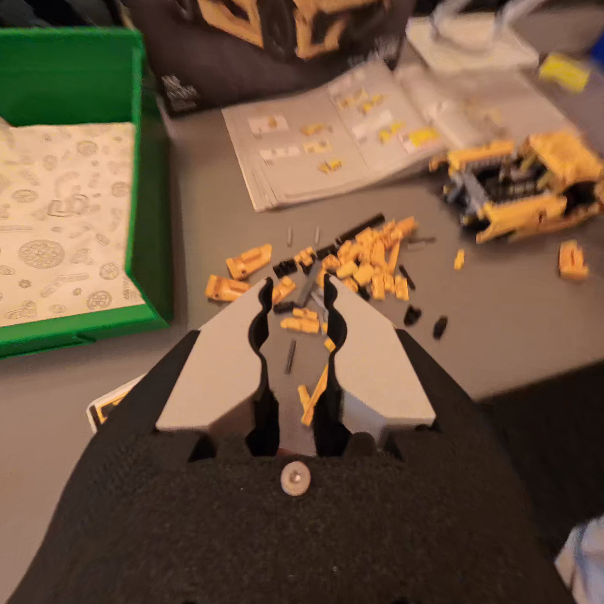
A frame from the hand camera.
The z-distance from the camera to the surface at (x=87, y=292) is 23.3 centimetres.
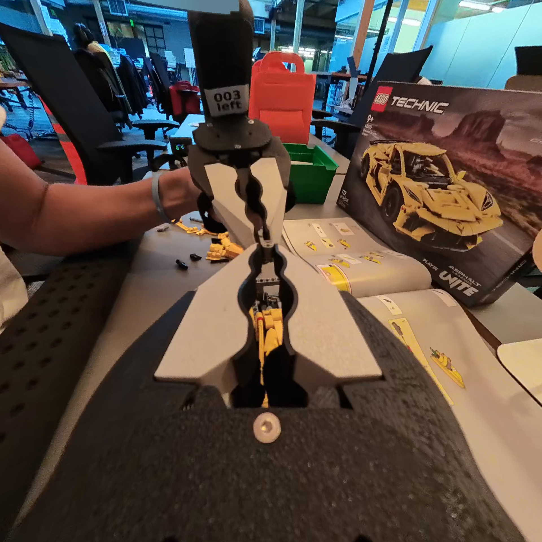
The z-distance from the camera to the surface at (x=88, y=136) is 93.9 centimetres.
